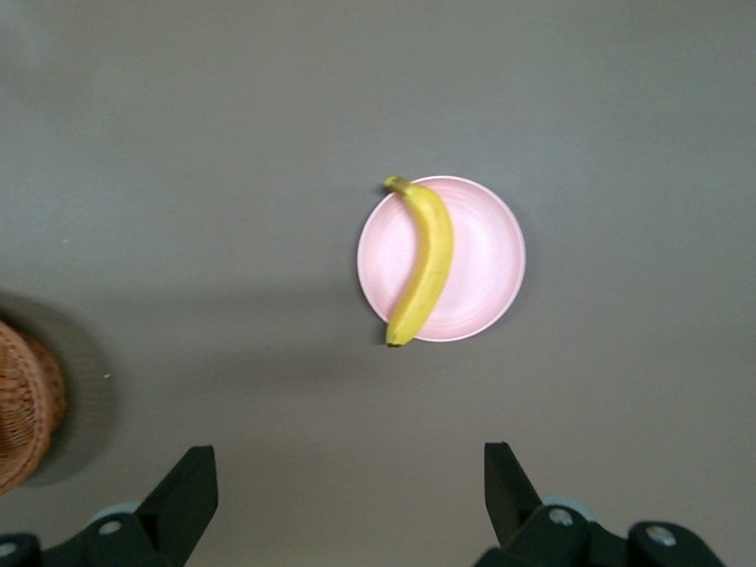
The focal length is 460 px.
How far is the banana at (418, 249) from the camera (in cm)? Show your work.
Actual size: about 16.2 cm
Edges: (418, 184), (420, 327)
Size in the image = sqrt((420 - 418)^2 + (327 - 184)^2) = 143 px
Distance = focal length * actual size / size in the image = 460 * 16.2 / 143 = 52.1 cm
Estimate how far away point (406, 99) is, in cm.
54.8
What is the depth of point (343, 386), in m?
0.586
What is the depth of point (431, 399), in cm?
58.6
